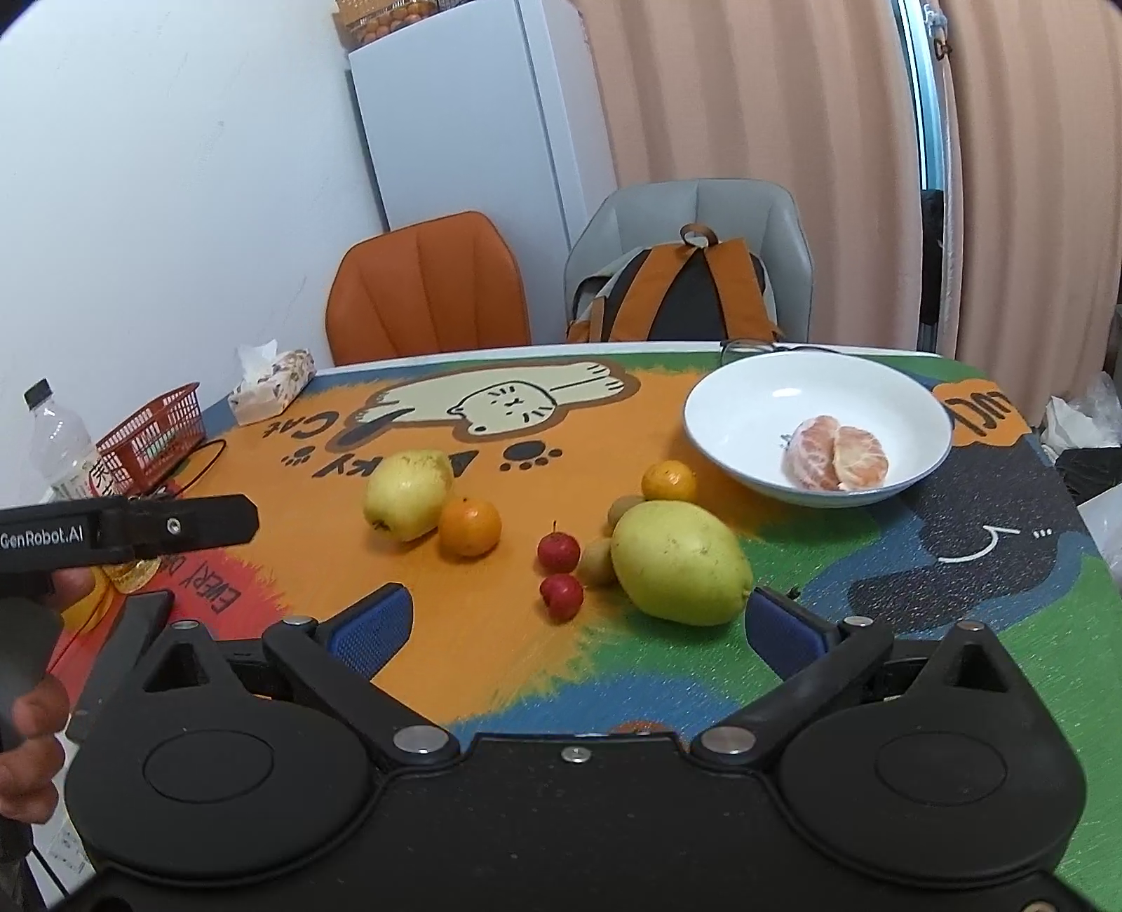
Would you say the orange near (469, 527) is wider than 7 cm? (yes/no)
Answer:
no
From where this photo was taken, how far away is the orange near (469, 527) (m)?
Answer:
0.333 m
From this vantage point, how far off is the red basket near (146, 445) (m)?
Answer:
0.555 m
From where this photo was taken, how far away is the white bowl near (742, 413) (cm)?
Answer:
41.1 cm
